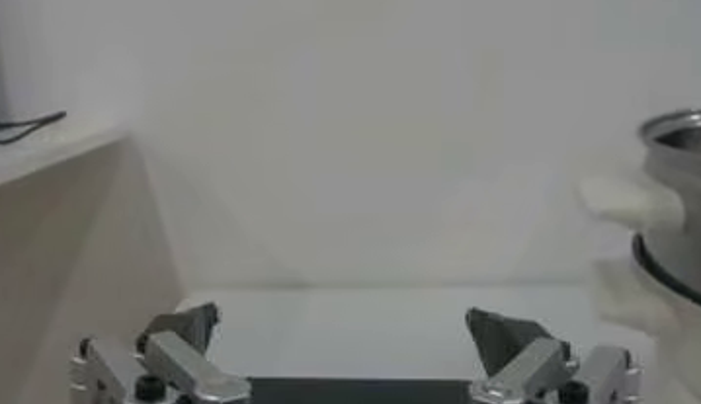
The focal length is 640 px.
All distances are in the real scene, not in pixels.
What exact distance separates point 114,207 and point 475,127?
43.4 centimetres

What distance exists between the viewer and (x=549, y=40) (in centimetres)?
66.9

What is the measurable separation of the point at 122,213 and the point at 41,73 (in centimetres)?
19.2

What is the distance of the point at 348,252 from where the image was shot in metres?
0.747

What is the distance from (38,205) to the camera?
0.774 meters

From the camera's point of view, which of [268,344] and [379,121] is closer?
[268,344]

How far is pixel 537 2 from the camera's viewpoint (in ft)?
2.172

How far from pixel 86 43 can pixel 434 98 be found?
40.4 centimetres

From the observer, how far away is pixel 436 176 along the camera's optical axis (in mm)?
715

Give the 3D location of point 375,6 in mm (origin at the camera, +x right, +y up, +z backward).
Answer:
(27, 209, -679)

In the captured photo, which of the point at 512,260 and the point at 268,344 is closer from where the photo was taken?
the point at 268,344

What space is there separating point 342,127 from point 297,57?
9.2 cm

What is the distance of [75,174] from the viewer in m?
0.760

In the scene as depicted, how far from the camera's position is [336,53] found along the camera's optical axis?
2.280ft

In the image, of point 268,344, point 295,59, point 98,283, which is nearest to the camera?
point 268,344

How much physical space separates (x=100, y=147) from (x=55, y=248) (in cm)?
14.7

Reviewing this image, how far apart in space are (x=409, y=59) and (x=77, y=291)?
0.497m

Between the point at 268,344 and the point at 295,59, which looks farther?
the point at 295,59

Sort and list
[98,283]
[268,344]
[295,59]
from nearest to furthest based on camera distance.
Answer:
[268,344] → [295,59] → [98,283]

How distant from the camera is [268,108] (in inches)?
28.23

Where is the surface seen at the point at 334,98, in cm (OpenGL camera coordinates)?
(-1.8, 11.5, -70.7)

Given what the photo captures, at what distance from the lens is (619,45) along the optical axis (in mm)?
663

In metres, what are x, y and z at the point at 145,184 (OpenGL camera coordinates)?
(-0.245, 0.021, -0.754)
